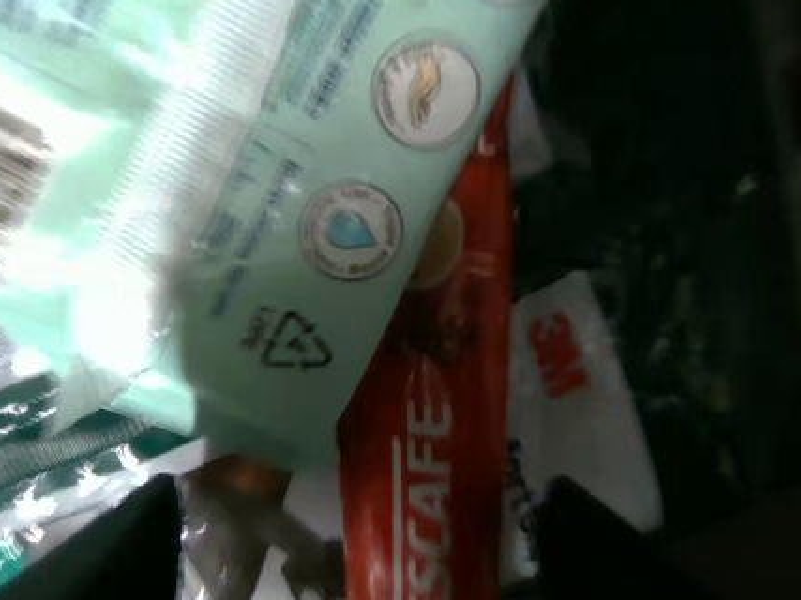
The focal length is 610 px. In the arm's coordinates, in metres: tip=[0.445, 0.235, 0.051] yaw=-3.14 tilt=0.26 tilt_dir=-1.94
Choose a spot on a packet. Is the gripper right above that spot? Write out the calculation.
Packet: at (423, 420)
Where the gripper would land: (349, 503)
Gap right in the picture ~ 0.010 m
Gap up in the picture ~ 0.015 m
Picture right, in the arm's axes = (cos(yaw), sin(yaw)) = (cos(-3.14), sin(-3.14)) = (-1.000, -0.002)
Picture up, in the arm's axes = (-sin(yaw), cos(yaw)) = (0.002, -1.000)
Move = gap right * picture right + gap up * picture up = 0.010 * (-1.000, -0.002) + 0.015 * (0.002, -1.000) = (-0.010, -0.015) m
New position = tip + move = (0.445, 0.235) + (-0.010, -0.015) = (0.435, 0.220) m
Length of the move = sqrt((-0.010)**2 + (-0.015)**2) = 0.018 m
Lined up (within 0.02 m)? 0.018 < 0.02, so yes
